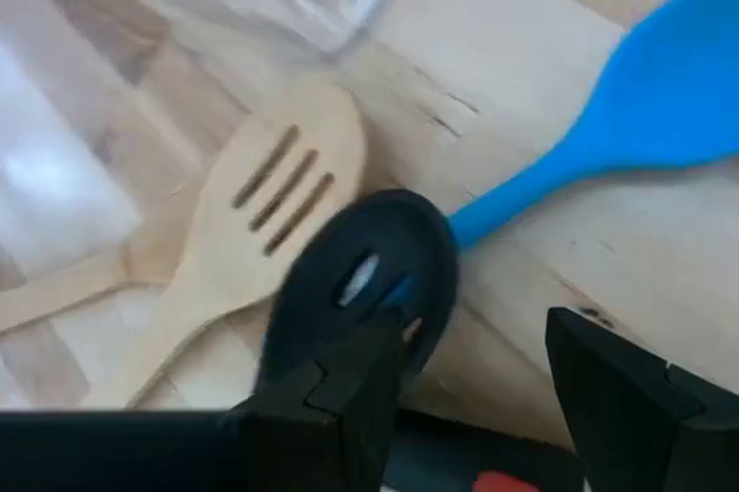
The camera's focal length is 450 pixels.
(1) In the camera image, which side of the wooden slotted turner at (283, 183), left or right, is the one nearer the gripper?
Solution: right
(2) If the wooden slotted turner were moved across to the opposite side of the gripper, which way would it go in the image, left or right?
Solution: right
